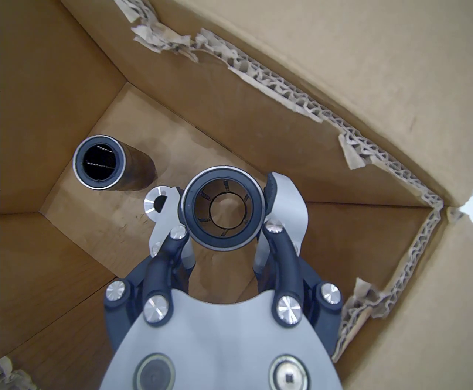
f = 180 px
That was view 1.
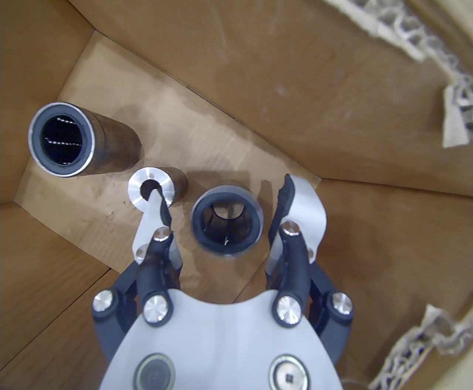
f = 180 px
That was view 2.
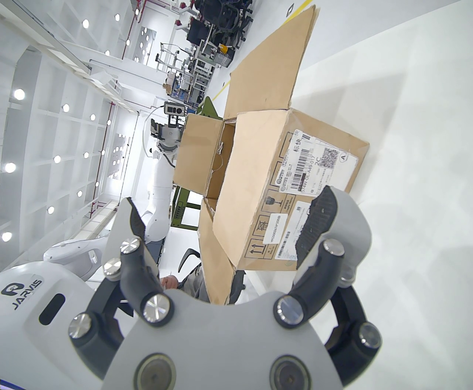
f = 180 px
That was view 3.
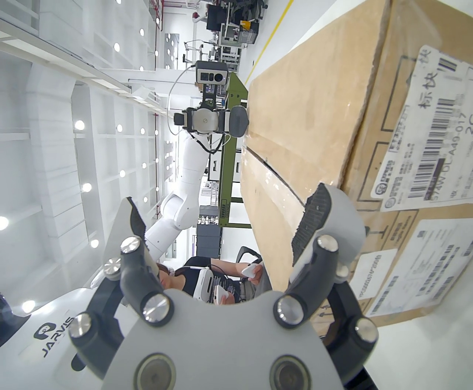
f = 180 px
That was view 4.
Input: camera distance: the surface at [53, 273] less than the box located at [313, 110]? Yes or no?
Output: No
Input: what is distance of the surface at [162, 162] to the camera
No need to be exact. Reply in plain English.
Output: The surface at [162, 162] is at a depth of 278 inches.
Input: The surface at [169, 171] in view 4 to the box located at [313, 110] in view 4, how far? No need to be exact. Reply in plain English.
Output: Taking depth into account, the surface at [169, 171] in view 4 and the box located at [313, 110] in view 4 are 292 inches apart.
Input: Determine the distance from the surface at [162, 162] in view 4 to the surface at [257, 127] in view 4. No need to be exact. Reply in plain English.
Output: Straight-line distance, the surface at [162, 162] in view 4 to the surface at [257, 127] in view 4: 290 inches.
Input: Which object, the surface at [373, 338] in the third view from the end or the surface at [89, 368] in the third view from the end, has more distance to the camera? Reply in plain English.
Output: In terms of distance to the camera, between the surface at [373, 338] in the third view from the end and the surface at [89, 368] in the third view from the end the larger belongs to the surface at [89, 368] in the third view from the end.
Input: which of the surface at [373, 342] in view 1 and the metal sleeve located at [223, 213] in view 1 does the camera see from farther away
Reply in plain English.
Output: Out of the surface at [373, 342] in view 1 and the metal sleeve located at [223, 213] in view 1, the one further from the camera is the metal sleeve located at [223, 213] in view 1.
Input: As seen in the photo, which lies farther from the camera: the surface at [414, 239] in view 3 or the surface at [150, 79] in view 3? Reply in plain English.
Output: For the surface at [414, 239] in view 3 versus the surface at [150, 79] in view 3, the deeper object is the surface at [150, 79] in view 3.
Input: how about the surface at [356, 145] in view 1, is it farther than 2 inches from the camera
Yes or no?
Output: Yes
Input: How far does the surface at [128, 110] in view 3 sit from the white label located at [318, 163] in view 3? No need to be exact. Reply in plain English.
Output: The direct distance between the white label located at [318, 163] in view 3 and the surface at [128, 110] in view 3 works out to 305 inches.
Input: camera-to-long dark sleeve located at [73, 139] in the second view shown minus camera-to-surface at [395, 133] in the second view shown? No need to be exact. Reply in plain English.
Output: Subtracting the depth of the surface at [395, 133] in the second view shown from that of the long dark sleeve located at [73, 139] in the second view shown gives 3 inches.
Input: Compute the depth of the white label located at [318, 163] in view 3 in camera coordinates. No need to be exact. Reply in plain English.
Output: Looking through the camera, the white label located at [318, 163] in view 3 is about 10 inches away.
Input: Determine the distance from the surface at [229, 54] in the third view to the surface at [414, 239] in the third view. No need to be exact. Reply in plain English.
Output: From the surface at [229, 54] in the third view to the surface at [414, 239] in the third view it is 193 inches.
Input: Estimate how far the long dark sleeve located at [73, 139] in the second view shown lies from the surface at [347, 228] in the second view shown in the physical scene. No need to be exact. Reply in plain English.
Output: Between the surface at [347, 228] in the second view shown and the long dark sleeve located at [73, 139] in the second view shown, the distance is 9 inches.
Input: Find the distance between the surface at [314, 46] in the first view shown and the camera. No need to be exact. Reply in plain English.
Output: The camera sees the surface at [314, 46] in the first view shown at a depth of 3 inches.
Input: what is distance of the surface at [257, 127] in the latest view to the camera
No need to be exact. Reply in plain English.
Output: The range from the camera to the surface at [257, 127] in the latest view is 10 inches.
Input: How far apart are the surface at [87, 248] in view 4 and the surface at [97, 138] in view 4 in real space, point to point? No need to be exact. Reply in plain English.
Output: Measured in 3D, the distance from the surface at [87, 248] in view 4 to the surface at [97, 138] in view 4 is 112 inches.
